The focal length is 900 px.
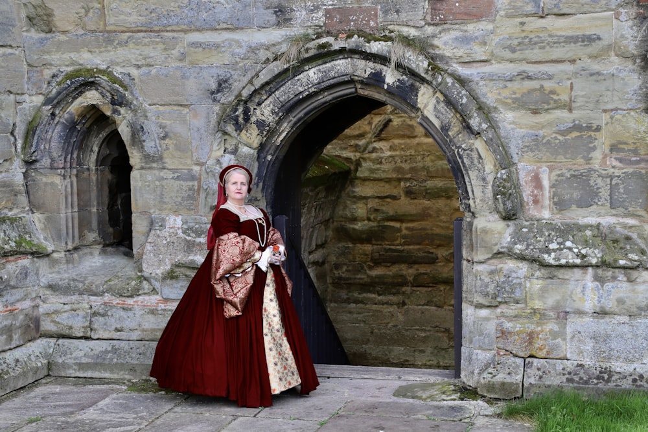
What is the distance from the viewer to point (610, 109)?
538 centimetres

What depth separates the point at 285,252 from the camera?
567 centimetres

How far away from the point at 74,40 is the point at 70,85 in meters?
0.31

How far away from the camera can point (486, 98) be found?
5531 mm

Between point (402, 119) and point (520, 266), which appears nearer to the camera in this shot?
point (520, 266)

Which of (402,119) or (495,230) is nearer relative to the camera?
(495,230)

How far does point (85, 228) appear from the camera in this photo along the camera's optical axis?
21.5ft

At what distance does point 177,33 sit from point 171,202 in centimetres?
113

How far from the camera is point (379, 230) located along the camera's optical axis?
9414 mm

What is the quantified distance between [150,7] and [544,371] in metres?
3.46

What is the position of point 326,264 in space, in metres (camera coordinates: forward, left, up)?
(9.53, -0.02, -0.51)

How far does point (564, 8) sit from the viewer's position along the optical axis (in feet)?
17.6

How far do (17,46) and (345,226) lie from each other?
4.17 metres

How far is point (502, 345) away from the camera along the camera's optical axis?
18.4ft

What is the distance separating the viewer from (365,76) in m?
5.72

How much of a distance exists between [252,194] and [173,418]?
159 centimetres

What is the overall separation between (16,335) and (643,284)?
4.09 metres

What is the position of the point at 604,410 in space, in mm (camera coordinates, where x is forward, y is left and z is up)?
(5066, -1570, -1089)

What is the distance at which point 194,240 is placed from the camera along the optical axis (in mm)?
6066

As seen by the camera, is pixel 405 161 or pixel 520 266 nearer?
pixel 520 266

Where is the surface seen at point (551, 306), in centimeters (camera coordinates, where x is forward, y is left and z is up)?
(552, -139, -55)
